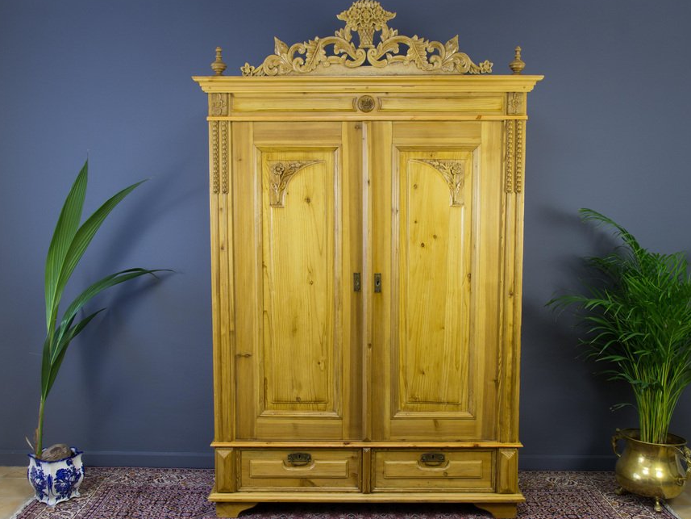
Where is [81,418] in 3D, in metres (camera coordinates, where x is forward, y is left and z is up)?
(2.99, 1.41, -0.85)

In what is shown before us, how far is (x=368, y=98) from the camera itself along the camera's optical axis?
232cm

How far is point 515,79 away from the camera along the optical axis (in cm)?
225

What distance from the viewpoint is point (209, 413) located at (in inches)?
117

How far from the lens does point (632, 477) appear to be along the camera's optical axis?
248 cm

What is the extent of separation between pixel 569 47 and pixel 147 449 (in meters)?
3.05

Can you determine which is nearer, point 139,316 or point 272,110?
point 272,110

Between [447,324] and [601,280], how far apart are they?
3.34 ft

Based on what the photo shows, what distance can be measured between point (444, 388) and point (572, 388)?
0.91 meters

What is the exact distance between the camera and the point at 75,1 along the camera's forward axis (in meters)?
2.88

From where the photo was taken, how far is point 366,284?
7.75 feet

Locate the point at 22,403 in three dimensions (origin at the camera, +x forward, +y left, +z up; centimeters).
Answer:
(302, 174, -77)

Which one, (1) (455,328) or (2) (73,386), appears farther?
(2) (73,386)

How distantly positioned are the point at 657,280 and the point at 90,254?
2.78 meters

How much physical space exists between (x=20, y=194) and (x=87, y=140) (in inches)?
18.1

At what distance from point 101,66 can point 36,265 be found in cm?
110

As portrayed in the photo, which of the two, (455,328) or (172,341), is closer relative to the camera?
(455,328)

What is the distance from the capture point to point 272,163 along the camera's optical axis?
2.36 meters

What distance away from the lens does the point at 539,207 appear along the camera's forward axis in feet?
9.29

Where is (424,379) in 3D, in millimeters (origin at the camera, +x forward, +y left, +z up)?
(2405, -347, -527)

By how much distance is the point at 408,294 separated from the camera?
2378 millimetres
